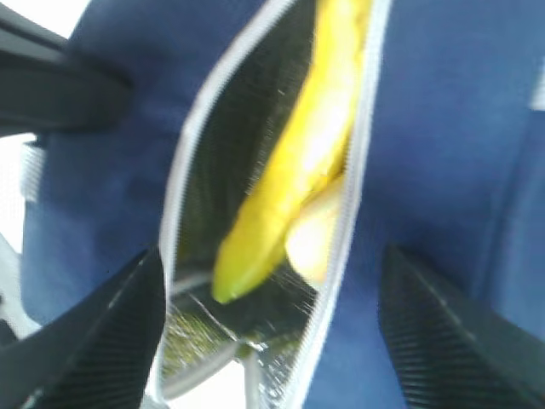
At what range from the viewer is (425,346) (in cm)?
9.0

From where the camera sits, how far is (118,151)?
0.534 ft

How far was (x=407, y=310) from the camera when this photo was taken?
3.90 inches

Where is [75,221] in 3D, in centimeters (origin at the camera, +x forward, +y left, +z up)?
(16.3, 7.7, -1.3)

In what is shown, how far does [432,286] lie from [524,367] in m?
0.028

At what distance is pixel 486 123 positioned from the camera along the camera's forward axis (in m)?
0.101

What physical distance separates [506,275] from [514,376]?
46 mm

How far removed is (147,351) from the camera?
106 mm

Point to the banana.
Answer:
[294,163]

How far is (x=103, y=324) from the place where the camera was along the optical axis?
8.1 centimetres

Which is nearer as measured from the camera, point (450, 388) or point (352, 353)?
point (450, 388)

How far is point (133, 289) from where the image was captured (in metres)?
0.096

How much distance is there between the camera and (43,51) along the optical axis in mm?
135

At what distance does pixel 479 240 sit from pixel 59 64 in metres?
0.135

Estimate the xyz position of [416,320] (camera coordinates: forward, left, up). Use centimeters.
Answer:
(9.4, -3.2, -3.0)

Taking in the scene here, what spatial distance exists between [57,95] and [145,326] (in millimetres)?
84

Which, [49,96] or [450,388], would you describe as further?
[49,96]
